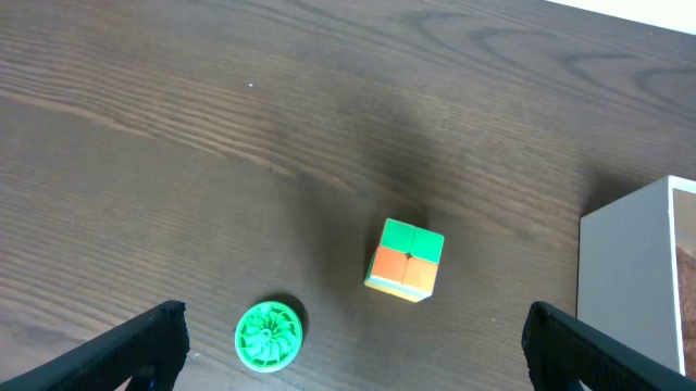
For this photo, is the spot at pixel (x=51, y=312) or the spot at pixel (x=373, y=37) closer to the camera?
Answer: the spot at pixel (x=51, y=312)
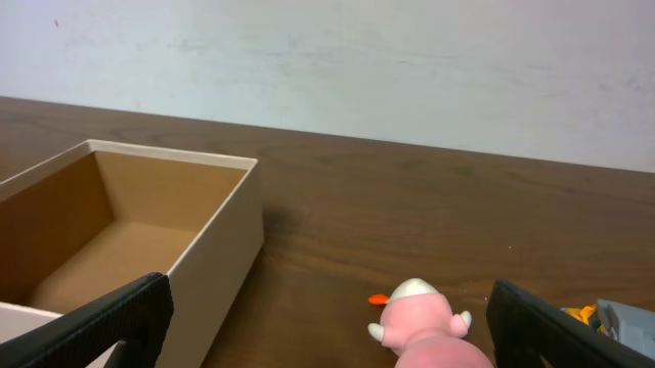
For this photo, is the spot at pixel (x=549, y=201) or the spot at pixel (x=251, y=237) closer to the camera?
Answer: the spot at pixel (x=251, y=237)
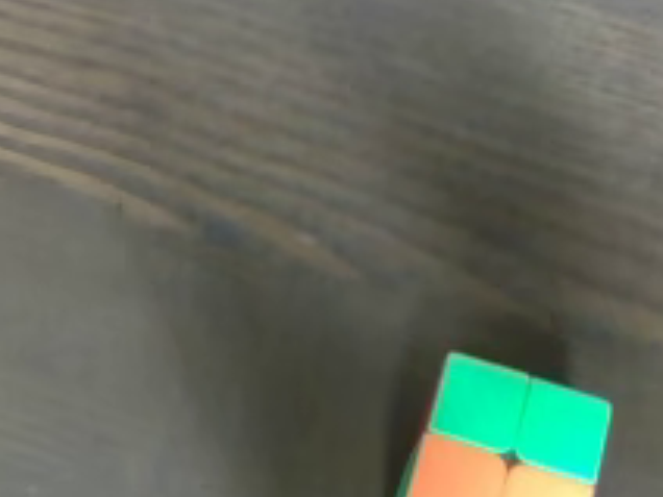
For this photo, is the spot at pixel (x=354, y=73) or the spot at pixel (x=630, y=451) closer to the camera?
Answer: the spot at pixel (x=630, y=451)
